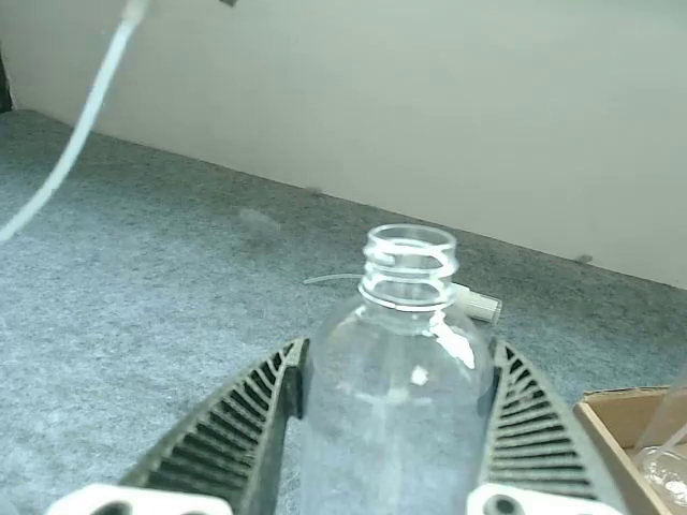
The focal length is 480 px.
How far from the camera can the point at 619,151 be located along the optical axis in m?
0.389

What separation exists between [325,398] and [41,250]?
35.4cm

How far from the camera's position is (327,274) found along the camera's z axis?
385 mm

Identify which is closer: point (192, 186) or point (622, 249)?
point (622, 249)

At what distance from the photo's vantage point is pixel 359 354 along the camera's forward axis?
4.40 inches

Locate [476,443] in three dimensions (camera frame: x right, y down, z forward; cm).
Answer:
(2.7, 4.2, 11.0)

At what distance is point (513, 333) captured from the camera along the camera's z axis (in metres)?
0.342

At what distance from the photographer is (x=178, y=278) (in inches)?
14.19

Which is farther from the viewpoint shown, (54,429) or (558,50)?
(558,50)

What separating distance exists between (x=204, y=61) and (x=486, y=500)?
0.527 meters

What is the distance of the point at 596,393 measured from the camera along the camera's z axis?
0.796ft

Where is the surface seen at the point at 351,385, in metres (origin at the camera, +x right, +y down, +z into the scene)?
(-0.001, 0.029, 0.110)

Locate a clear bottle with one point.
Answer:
(396, 412)

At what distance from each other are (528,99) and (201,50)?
33.0 centimetres

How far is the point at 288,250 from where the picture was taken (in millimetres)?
411

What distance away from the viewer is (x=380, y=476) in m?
0.110

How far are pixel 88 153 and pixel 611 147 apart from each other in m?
0.532

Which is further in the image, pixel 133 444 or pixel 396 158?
pixel 396 158
